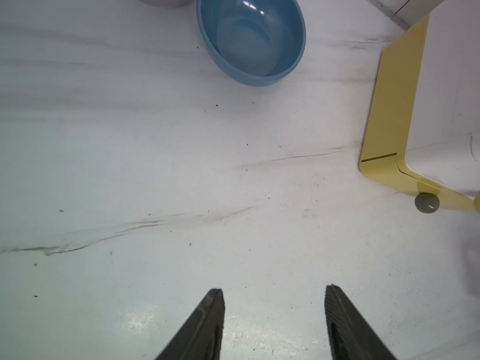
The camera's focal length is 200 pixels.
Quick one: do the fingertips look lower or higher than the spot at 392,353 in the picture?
higher

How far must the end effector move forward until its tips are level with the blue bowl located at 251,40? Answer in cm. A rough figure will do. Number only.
22

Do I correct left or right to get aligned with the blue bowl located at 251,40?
left

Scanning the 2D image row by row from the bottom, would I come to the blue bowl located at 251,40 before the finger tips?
no

